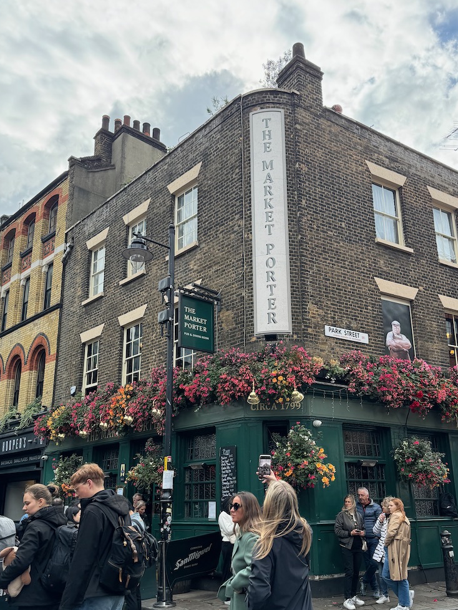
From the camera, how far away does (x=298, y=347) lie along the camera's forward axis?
11.0 metres

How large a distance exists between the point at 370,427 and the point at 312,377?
7.43 feet

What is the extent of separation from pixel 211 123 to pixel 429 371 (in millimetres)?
8214

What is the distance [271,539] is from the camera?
11.2ft

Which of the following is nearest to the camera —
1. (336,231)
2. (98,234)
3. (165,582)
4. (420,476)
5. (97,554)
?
(97,554)

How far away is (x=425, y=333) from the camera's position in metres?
13.8

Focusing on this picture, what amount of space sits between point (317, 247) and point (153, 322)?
4.76 metres

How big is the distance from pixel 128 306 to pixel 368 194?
23.4ft

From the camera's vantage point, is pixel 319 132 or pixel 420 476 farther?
pixel 319 132

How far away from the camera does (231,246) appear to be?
12906 mm

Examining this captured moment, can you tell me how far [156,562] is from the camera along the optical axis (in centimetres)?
962

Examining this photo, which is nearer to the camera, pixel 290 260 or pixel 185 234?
pixel 290 260

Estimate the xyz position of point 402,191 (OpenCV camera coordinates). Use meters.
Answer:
(4.63, -3.03, 15.10)

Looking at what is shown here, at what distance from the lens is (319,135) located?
13743 mm

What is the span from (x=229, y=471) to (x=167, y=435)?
1503 millimetres

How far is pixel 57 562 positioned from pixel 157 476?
8.19m

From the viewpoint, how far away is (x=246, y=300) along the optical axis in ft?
39.6

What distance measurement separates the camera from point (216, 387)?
444 inches

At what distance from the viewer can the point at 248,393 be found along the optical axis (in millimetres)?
10849

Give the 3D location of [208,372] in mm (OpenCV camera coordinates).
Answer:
(-433, 1395, 11569)

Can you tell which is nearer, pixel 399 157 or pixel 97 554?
pixel 97 554

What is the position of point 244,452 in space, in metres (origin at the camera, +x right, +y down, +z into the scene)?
(0.30, 2.90, 10.85)

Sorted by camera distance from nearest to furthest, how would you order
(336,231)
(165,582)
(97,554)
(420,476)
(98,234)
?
(97,554) < (165,582) < (420,476) < (336,231) < (98,234)
